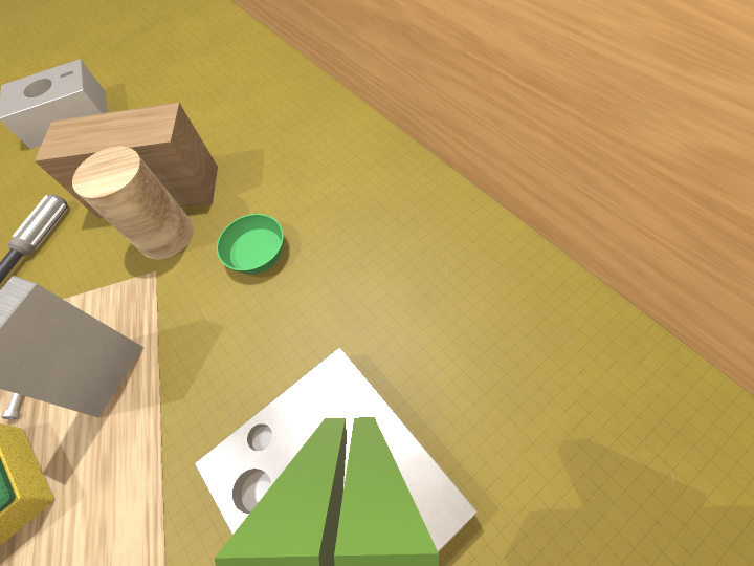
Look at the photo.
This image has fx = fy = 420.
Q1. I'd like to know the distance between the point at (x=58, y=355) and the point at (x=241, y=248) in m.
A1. 0.15

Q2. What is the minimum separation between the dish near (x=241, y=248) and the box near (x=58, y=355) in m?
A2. 0.09

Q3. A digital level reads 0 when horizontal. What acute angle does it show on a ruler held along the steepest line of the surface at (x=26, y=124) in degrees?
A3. 90

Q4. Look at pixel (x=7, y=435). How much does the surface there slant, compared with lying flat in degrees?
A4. 90

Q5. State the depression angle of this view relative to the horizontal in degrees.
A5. 61

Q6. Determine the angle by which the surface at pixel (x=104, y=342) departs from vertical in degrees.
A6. 0

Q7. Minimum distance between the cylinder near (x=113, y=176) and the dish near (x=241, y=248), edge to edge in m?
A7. 0.04

